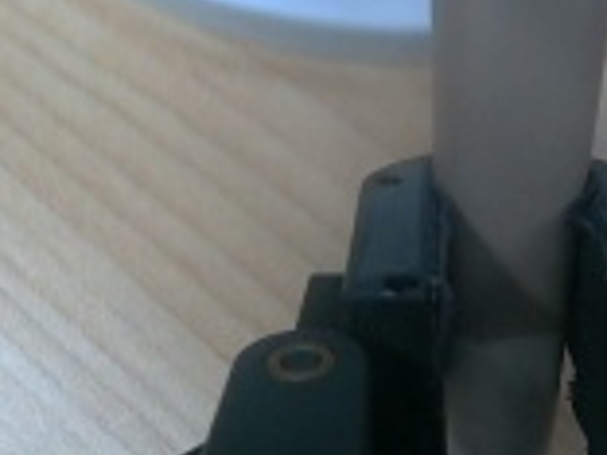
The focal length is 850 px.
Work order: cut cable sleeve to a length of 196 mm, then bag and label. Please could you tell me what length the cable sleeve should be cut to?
The cable sleeve should be cut to 196 mm.
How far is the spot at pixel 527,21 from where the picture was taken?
3 in
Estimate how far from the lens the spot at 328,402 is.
3 in
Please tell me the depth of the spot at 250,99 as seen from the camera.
6 in
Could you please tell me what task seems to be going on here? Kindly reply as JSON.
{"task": "holding a pale, smooth object between the gripper's jaws above a wood-grain surface"}
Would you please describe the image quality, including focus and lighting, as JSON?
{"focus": "soft and blurry", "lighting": "the gripper and held object look dim, while the surface at left is brighter", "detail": "low"}
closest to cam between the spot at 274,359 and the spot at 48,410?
The spot at 274,359
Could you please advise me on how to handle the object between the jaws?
Keep a steady, gentle grip on it and move it slowly so that it doesn't slip.
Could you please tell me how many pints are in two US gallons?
16 US pints
